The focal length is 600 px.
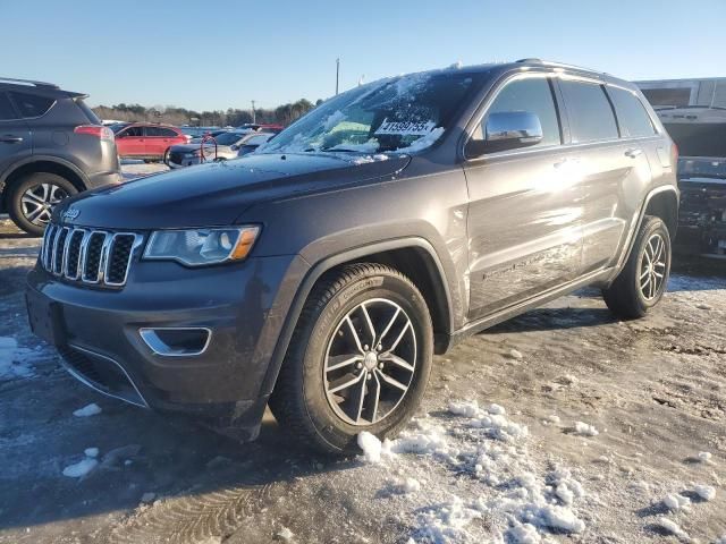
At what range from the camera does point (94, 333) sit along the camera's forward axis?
2.33 meters

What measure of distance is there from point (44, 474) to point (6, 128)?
226 inches

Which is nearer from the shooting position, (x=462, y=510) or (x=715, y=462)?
(x=462, y=510)

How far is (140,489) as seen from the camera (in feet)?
8.05

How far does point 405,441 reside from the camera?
2.79 metres

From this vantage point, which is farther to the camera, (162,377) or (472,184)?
(472,184)

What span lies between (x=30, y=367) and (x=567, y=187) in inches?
136

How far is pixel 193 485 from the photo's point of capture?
2.48 m

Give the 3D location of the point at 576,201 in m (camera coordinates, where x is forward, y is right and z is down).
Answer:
(3.74, 1.34, -0.44)

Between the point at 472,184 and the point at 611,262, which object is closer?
the point at 472,184

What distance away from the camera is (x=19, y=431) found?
2.88 metres

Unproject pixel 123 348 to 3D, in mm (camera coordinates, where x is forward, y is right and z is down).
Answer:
(2252, -904, 289)

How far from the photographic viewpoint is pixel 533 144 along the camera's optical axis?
332cm

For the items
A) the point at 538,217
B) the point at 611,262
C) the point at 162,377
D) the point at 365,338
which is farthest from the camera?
the point at 611,262

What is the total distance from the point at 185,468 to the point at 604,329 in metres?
3.36

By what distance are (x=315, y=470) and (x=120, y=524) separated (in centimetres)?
79

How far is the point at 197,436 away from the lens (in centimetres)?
287

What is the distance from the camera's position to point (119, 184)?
301cm

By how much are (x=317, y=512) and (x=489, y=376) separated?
5.46ft

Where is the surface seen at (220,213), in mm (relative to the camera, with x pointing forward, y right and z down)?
(2271, -541, -222)

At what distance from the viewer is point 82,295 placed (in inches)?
94.0

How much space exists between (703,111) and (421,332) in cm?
669

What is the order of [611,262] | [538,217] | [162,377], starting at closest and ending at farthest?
[162,377]
[538,217]
[611,262]
